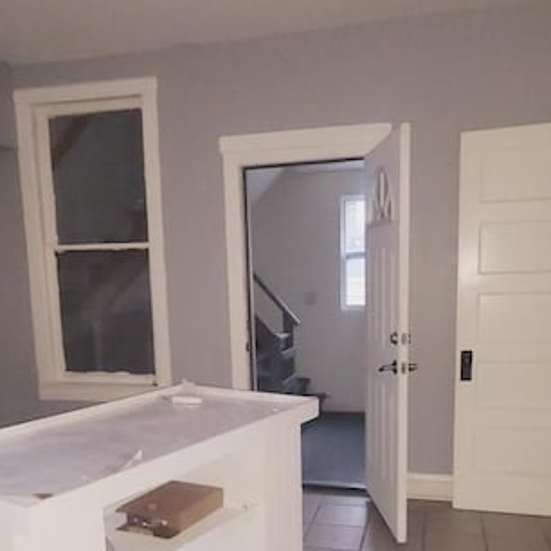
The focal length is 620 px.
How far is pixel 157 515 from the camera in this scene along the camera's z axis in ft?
6.28

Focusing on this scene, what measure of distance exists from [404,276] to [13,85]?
2.70 meters

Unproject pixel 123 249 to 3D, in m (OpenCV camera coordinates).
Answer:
(-0.94, -0.14, 3.88)

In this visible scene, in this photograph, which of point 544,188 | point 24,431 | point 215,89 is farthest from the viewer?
point 215,89

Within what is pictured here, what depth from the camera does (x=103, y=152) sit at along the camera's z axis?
164 inches

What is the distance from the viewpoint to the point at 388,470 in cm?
294

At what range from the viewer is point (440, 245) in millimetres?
3420

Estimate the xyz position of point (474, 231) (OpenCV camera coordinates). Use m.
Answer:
(0.99, -0.20, 3.22)

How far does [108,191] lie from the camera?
164 inches

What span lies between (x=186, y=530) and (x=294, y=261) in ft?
13.6

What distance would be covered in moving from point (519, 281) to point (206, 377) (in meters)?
1.82

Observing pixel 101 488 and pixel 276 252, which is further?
pixel 276 252

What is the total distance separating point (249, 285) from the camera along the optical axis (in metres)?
3.72

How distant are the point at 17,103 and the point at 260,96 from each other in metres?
1.49

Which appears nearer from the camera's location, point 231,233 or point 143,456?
point 143,456

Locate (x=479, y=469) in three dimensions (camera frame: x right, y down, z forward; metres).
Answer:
(1.09, 1.04, 3.22)

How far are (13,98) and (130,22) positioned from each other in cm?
101

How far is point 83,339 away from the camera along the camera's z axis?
4.05m

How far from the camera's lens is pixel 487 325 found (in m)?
3.21

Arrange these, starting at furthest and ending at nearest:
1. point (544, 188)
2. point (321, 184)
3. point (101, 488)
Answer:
1. point (321, 184)
2. point (544, 188)
3. point (101, 488)

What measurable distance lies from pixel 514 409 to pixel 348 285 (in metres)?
2.72

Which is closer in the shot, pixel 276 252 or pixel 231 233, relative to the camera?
pixel 231 233

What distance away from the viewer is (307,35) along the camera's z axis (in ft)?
11.8
